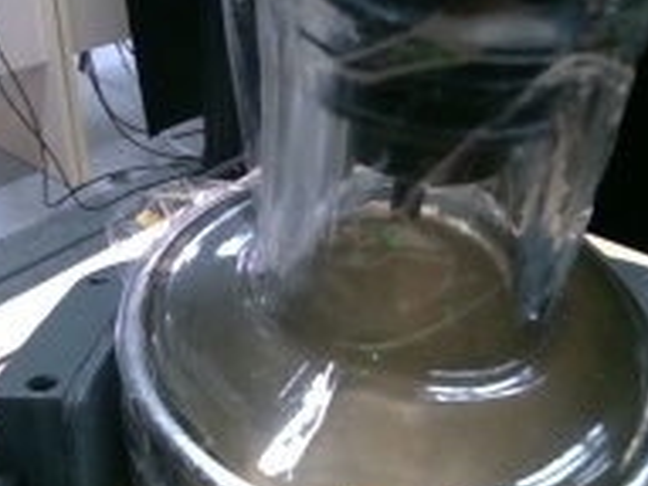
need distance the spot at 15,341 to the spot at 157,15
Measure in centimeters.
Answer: 115.1 cm
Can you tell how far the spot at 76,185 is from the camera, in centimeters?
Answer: 177.6 cm
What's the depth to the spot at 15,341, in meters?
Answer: 0.447 m
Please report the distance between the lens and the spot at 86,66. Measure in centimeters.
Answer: 187.2 cm
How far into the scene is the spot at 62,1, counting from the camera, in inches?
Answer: 61.1 in
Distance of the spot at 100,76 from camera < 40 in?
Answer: no
